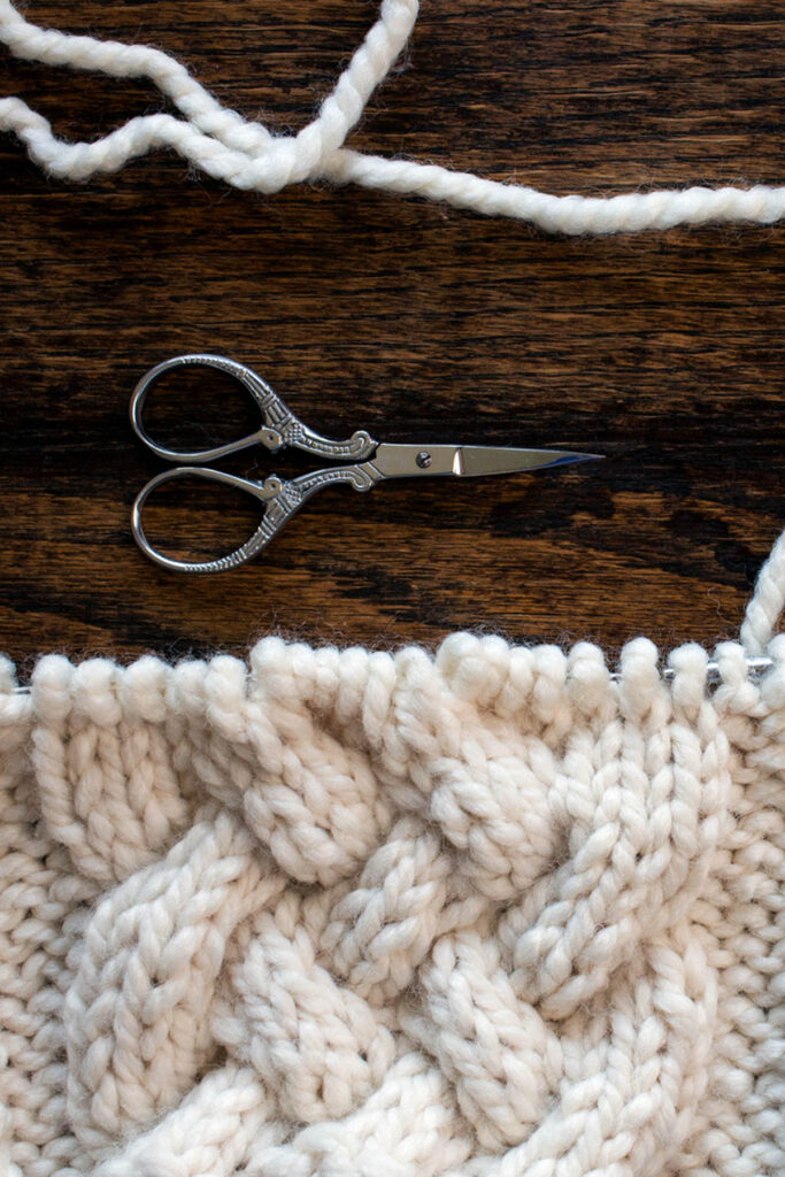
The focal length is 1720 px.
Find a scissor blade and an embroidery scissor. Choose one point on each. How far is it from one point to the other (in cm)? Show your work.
Scissor blade: at (467, 460), depth ≈ 33.6 cm
Embroidery scissor: at (309, 441), depth ≈ 33.8 cm
Offset across the image ≈ 3.1 cm
Depth offset = 33.8 - 33.6 = 0.2 cm
Straight-line distance = √(offset across the image² + depth offset²) = √(3.1² + 0.2²) = 3.1 cm
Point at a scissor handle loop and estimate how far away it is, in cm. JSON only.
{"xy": [264, 492], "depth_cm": 33.8}
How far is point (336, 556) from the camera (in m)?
0.342
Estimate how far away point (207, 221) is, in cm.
34.6
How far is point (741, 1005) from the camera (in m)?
0.325
